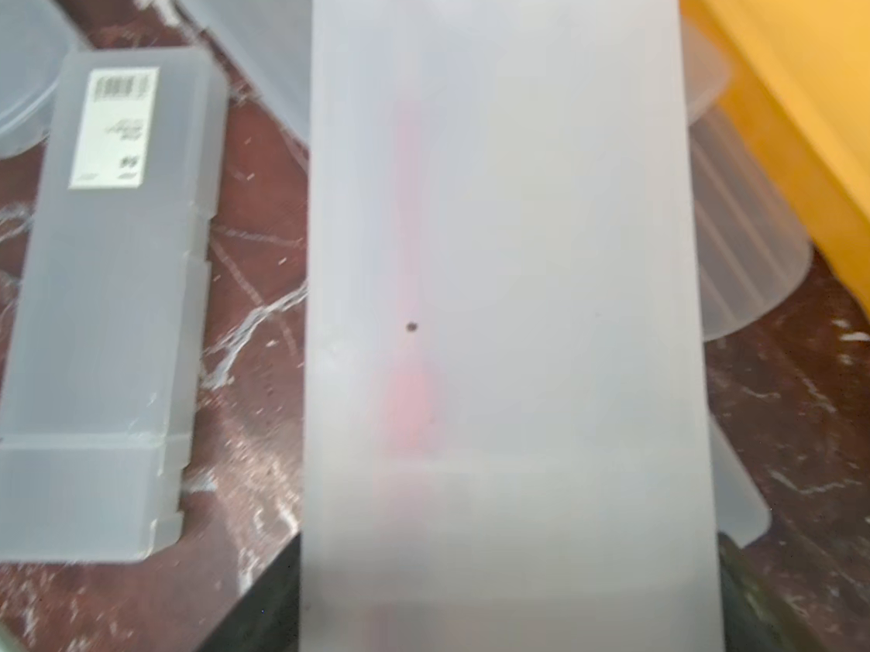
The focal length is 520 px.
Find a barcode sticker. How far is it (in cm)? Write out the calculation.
Location: (121, 89)
Endpoints: (105, 188), (122, 68)
Apparent size = √((122 - 105)² + (188 - 68)²) = 121 px
Physical size ≈ 5.6 cm
Depth = focal length × physical size / apparent size = 520 × 5.6 / 121 = 24.1 cm
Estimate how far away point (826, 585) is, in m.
0.21
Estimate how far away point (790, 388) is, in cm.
22.8
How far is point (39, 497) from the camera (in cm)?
21.3
